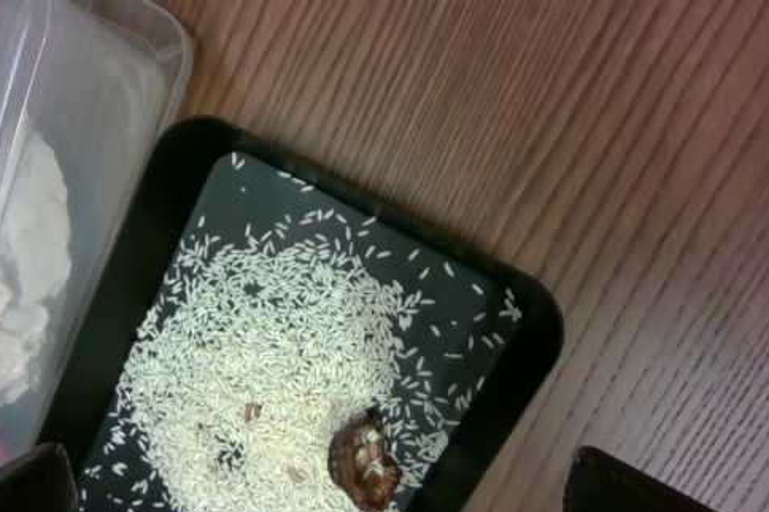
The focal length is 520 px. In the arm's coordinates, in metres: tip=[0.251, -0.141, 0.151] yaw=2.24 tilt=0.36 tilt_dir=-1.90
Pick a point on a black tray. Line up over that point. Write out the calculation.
Black tray: at (202, 140)
Where the gripper would land: (383, 315)
Error right in the picture ≈ -0.084 m
Error up in the picture ≈ 0.081 m
Picture right, in the arm's axes = (cos(yaw), sin(yaw)) = (cos(2.24), sin(2.24)) = (-0.620, 0.784)
Picture up, in the arm's axes = (-sin(yaw), cos(yaw)) = (-0.784, -0.620)
Move = error right × picture right + error up × picture up = -0.084 × (-0.620, 0.784) + 0.081 × (-0.784, -0.620) = (-0.011, -0.116) m
Target = tip + move = (0.251, -0.141) + (-0.011, -0.116) = (0.240, -0.257) m
Length of the move = √((-0.011)² + (-0.116)²) = 0.117 m
Lined up to begin with (within 0.02 m)? 0.117 ≥ 0.02, so no
